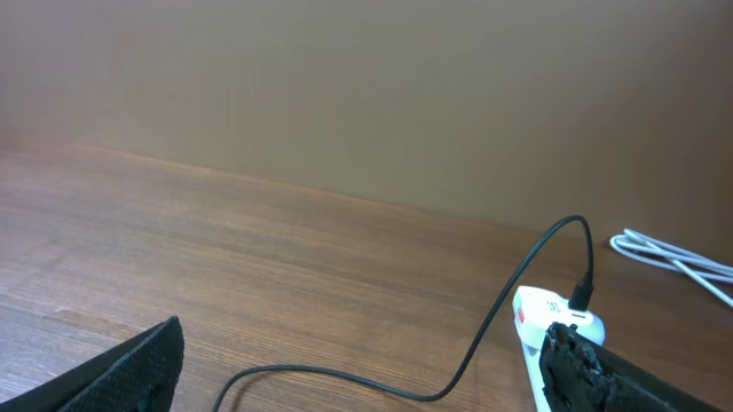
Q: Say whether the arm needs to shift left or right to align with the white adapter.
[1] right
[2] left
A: [1]
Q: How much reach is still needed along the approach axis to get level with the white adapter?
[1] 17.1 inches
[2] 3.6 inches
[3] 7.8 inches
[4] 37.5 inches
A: [3]
